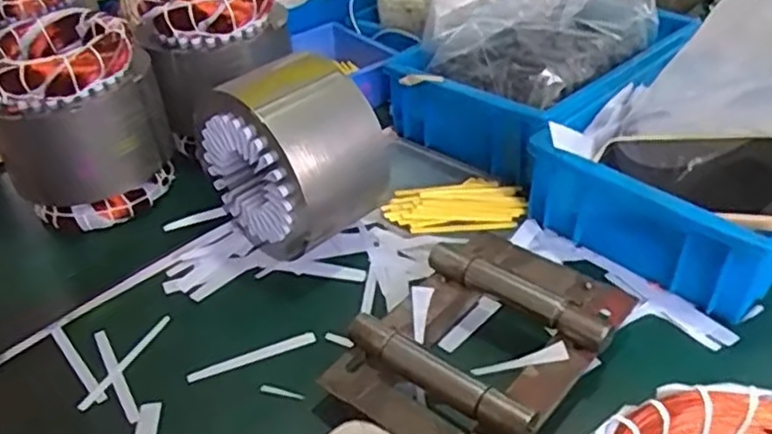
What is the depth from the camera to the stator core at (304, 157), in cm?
58.3
